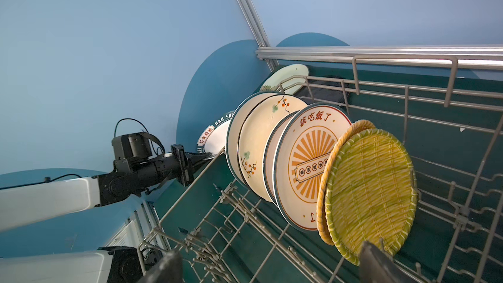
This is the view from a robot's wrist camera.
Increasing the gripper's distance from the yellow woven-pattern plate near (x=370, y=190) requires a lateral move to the left.
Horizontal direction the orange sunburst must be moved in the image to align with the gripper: left.
